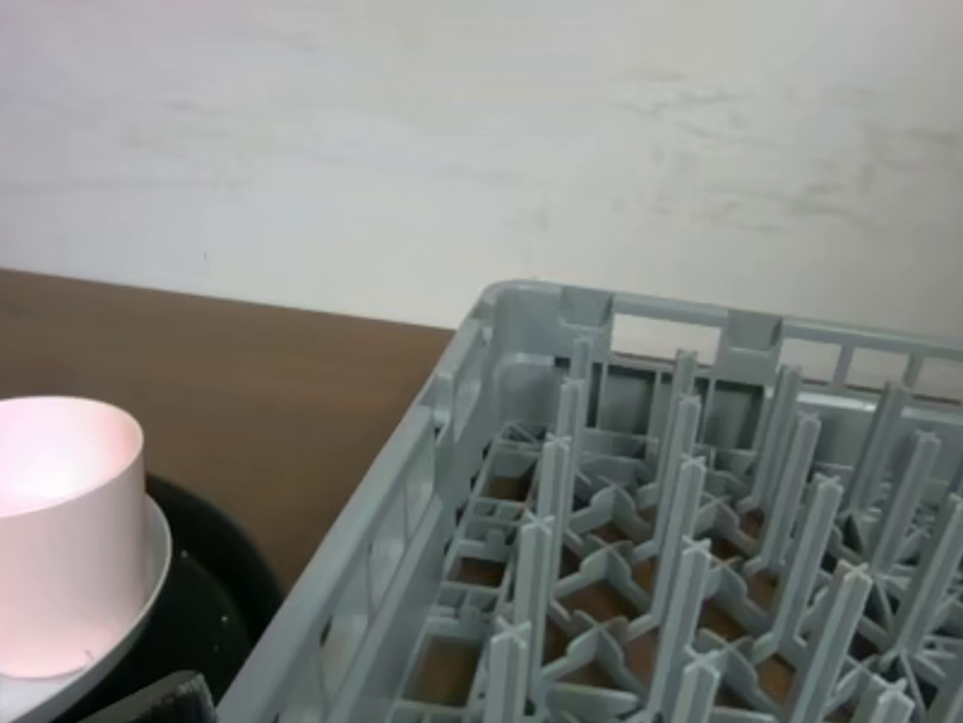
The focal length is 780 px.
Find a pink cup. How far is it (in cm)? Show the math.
Location: (8, 484)
Edge pixels: (5, 403), (12, 676)
Apparent span = √((12 − 5)² + (676 − 403)²) = 273 px
Physical span ≈ 10.0 cm
Depth = focal length × physical span ÷ apparent span = 780 × 10.0 ÷ 273 = 28.6 cm
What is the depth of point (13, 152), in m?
0.59
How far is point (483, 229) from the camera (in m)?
0.59
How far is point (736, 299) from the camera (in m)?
0.60
